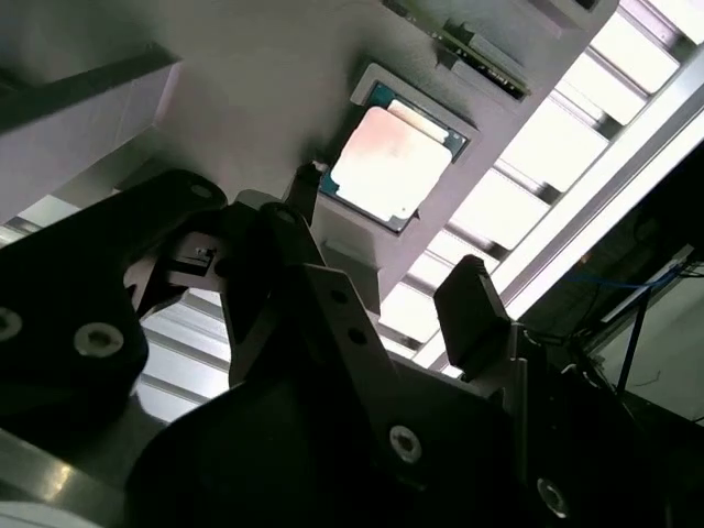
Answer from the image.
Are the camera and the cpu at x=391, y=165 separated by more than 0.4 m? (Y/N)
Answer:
N.
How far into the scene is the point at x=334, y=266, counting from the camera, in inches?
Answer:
Measured from the camera, the point at x=334, y=266 is 8.4 in away.
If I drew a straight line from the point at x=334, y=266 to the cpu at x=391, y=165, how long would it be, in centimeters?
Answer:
The real-world distance between the point at x=334, y=266 and the cpu at x=391, y=165 is approximately 5.7 cm.
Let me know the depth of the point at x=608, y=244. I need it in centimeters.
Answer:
Measured from the camera, the point at x=608, y=244 is 116.3 cm away.
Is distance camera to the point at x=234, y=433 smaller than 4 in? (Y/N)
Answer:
Y.
